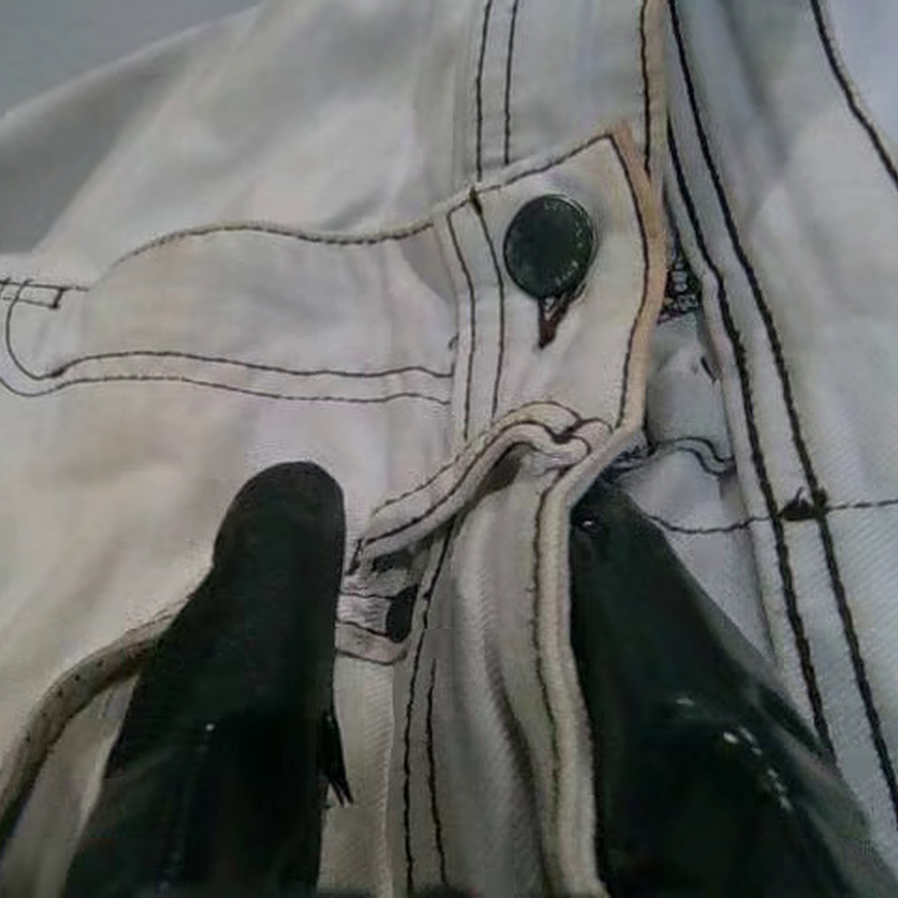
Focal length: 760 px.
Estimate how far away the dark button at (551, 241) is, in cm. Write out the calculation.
Actual size ≈ 1.4 cm
Edge pixels: (526, 293), (572, 201)
Size in pixels = √((572 - 526)² + (293 - 201)²) = 103 px
Distance from the camera = focal length × actual size / size in pixels = 760 × 1.4 / 103 = 10.3 cm
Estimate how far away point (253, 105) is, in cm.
17.3
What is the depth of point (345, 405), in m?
0.123
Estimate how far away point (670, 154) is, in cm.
10.6
